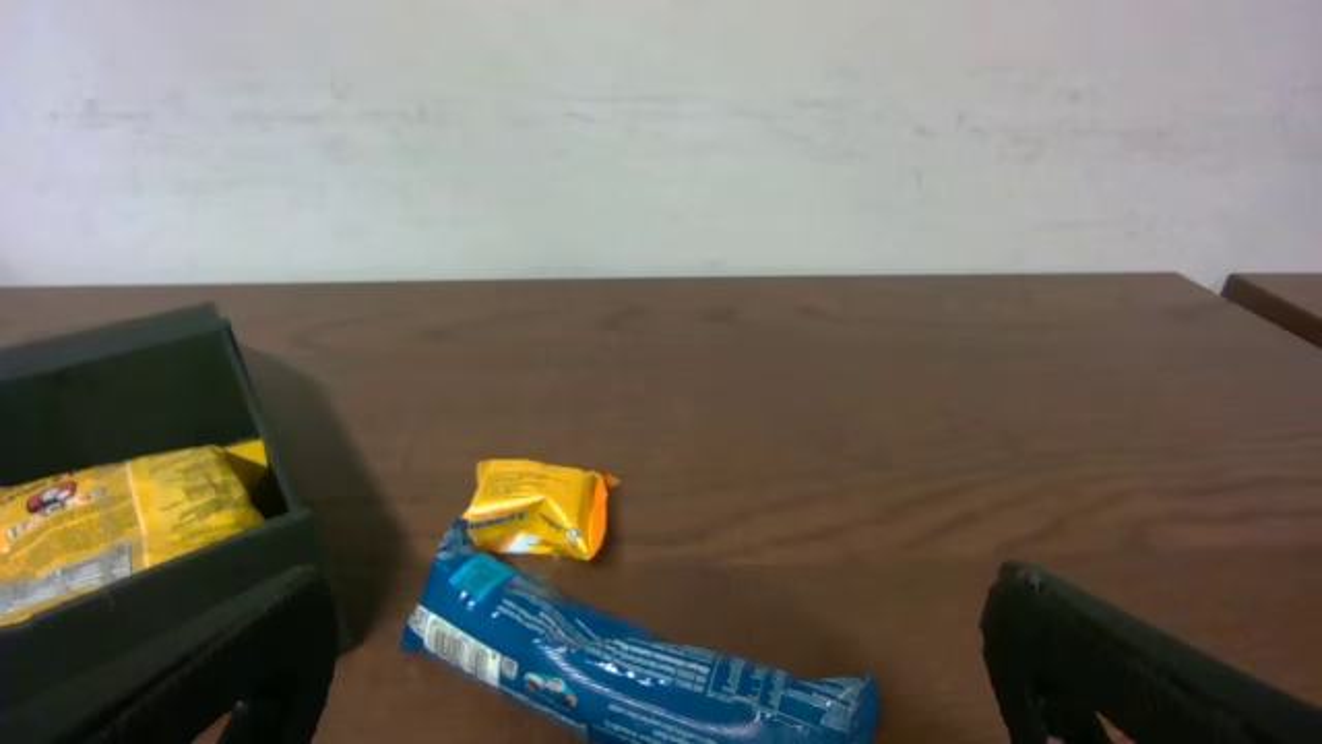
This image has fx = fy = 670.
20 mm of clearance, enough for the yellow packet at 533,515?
Nope.
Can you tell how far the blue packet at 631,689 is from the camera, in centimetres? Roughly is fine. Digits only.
22
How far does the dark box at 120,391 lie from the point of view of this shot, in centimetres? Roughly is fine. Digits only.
33
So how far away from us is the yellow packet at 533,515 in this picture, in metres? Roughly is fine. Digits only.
0.31
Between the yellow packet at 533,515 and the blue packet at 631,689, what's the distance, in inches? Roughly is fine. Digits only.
4
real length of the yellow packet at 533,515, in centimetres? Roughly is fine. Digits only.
6
